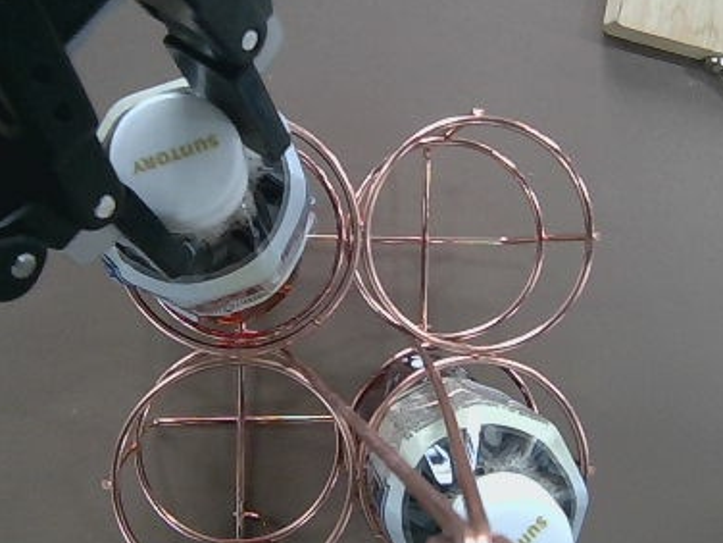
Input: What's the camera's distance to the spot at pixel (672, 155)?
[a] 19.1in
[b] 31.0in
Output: a
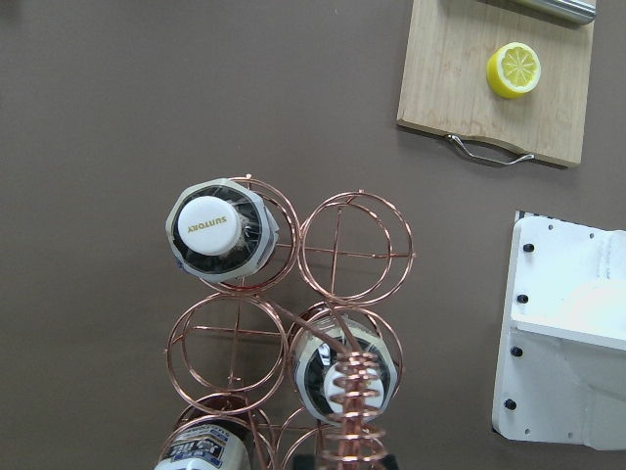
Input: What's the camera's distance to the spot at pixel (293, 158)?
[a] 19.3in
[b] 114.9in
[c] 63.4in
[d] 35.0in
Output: a
